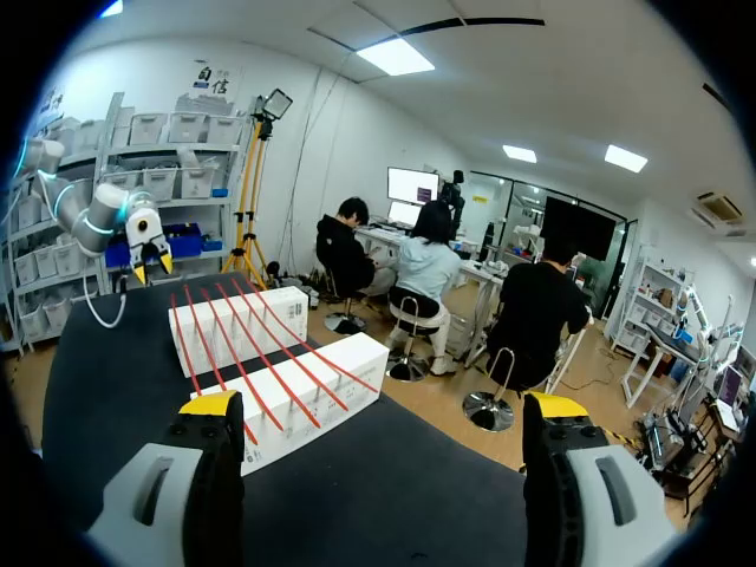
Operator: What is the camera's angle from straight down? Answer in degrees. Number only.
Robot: 70
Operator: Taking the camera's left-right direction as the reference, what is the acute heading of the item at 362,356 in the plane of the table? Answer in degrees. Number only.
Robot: 46
